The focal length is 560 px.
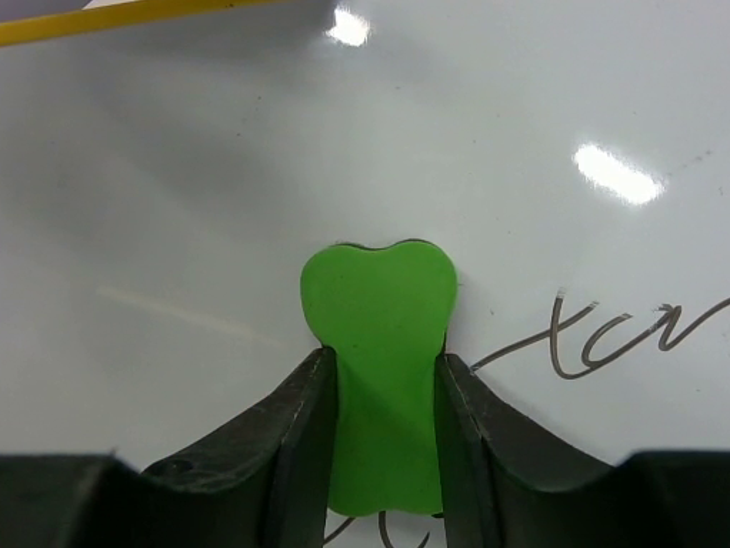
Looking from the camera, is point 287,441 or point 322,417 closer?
point 287,441

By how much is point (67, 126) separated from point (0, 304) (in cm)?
5.2

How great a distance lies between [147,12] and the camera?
0.145m

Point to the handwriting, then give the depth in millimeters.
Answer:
[676,330], 162 millimeters

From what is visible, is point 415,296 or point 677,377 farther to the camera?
point 677,377

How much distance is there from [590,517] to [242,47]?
0.452 ft

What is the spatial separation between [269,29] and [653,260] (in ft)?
0.406

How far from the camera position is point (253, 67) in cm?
14.6

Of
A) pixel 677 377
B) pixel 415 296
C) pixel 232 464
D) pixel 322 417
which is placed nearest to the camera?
pixel 232 464

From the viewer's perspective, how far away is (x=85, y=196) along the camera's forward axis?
0.149 m

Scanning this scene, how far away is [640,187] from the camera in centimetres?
15.6

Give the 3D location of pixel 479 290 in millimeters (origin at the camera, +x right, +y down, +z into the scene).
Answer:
(32, 5, 157)

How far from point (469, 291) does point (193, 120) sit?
8.6 centimetres

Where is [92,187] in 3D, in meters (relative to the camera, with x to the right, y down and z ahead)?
(-0.071, -0.022, 0.149)

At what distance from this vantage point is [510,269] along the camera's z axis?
0.514ft

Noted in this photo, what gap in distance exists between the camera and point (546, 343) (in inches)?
6.29

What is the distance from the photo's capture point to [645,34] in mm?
152

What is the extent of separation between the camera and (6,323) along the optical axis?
0.510 ft
